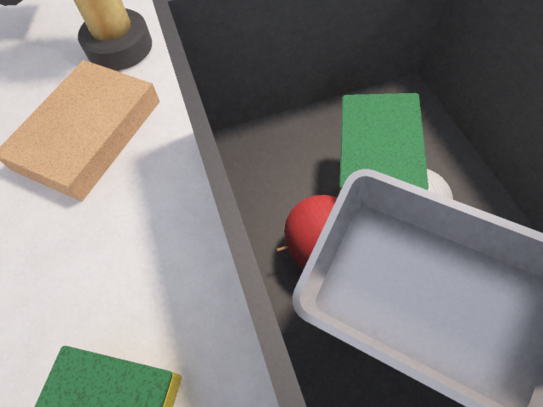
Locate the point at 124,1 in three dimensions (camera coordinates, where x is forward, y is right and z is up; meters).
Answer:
(0.585, -0.224, 0.308)

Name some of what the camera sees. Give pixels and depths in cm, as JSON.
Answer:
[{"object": "sponge", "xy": [383, 137], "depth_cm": 33.2}]

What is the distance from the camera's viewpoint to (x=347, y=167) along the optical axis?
0.322 meters

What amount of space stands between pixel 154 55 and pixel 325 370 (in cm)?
44.7

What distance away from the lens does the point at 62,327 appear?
35.6cm

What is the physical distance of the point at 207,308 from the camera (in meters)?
0.359

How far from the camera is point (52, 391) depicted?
0.297 metres

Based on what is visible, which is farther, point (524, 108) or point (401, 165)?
point (524, 108)

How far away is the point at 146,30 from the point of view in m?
0.507

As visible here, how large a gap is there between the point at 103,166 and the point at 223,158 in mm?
134

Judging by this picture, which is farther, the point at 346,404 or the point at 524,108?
the point at 524,108

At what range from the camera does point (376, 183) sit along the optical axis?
24.8cm

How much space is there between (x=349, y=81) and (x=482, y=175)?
0.182 meters

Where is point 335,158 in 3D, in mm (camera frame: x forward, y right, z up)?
(431, 72, 51)

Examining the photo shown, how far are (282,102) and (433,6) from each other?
0.185 meters

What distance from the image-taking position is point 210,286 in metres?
0.369

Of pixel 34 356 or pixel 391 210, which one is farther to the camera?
pixel 34 356

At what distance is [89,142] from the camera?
0.417 m
